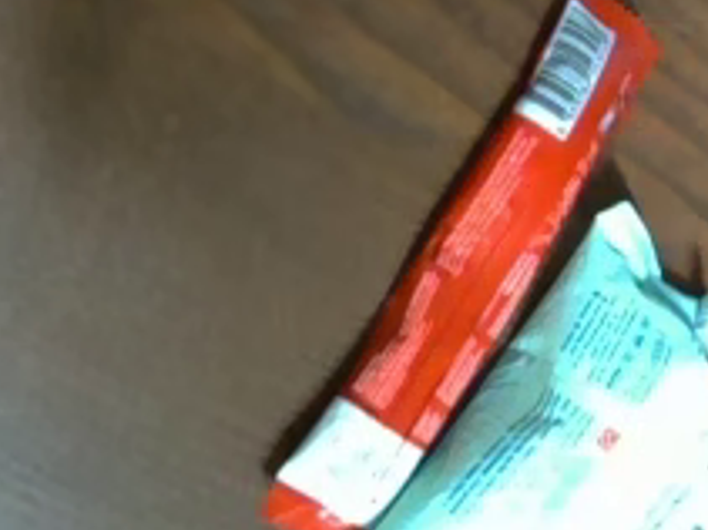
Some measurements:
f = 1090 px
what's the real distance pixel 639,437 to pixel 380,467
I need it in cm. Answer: 6 centimeters
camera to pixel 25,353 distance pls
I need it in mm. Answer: 253 millimeters
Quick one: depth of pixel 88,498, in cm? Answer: 26 centimeters
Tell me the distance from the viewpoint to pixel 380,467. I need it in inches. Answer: 11 inches
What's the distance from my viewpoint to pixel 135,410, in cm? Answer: 26 centimeters
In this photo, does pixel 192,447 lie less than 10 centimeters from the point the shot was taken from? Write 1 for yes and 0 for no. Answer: 0
